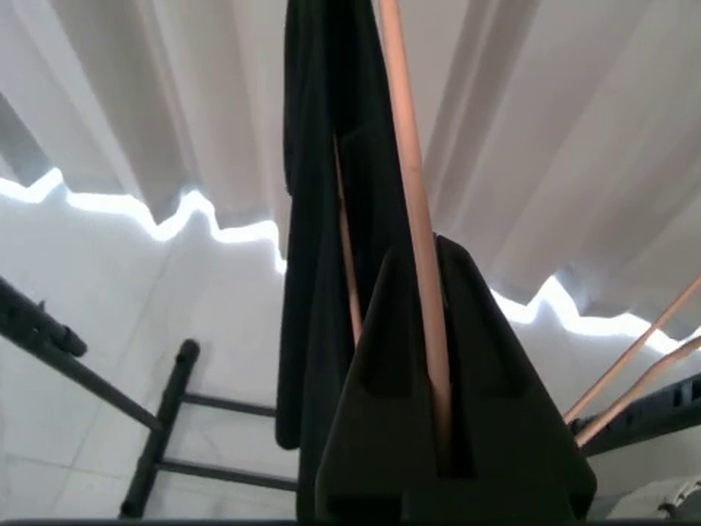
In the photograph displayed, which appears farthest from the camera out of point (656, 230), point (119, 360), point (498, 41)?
point (119, 360)

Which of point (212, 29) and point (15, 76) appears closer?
point (212, 29)

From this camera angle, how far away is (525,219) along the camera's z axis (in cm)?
86.8

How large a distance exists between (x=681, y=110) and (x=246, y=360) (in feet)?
3.066

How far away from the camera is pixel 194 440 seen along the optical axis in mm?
1002

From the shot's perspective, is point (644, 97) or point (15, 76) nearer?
point (644, 97)

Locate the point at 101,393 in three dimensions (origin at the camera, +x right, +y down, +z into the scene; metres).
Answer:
(-0.385, 0.203, 0.753)

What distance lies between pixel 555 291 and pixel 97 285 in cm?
110.0

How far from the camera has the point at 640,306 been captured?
1.079 m

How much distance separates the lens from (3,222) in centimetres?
117.0

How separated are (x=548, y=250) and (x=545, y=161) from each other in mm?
261

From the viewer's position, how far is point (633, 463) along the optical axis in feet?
3.418

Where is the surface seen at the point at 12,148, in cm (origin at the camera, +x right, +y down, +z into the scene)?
(-74.5, -25.3, 108.4)

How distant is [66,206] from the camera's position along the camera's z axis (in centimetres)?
119.7

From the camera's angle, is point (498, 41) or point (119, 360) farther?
point (119, 360)

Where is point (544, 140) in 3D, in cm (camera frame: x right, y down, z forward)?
(29.8, -18.8, 70.5)

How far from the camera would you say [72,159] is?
106.8 cm

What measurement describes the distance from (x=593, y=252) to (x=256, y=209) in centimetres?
73.9

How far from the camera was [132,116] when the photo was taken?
90.3cm

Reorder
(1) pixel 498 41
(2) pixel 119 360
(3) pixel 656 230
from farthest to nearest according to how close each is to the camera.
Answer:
(2) pixel 119 360
(3) pixel 656 230
(1) pixel 498 41

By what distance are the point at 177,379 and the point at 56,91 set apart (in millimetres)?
601

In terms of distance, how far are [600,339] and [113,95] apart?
117.8 cm

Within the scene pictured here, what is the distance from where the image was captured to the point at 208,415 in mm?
1023
